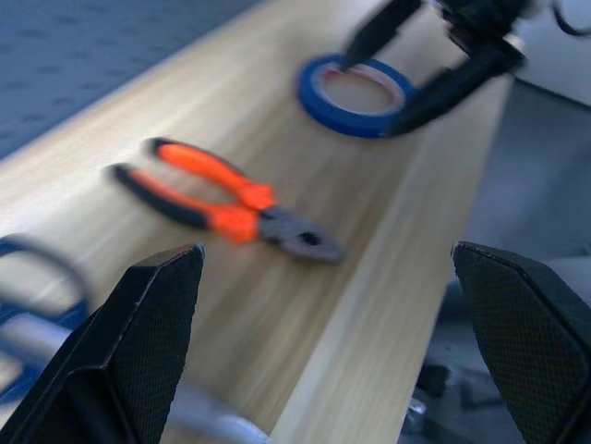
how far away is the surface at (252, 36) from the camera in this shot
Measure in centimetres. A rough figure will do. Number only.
37
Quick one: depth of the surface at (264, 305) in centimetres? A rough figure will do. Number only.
20
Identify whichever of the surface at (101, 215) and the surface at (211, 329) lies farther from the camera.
surface at (101, 215)
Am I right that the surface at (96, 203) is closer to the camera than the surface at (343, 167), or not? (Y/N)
Y
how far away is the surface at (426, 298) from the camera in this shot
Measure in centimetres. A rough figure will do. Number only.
21
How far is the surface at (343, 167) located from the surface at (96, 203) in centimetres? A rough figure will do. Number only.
17
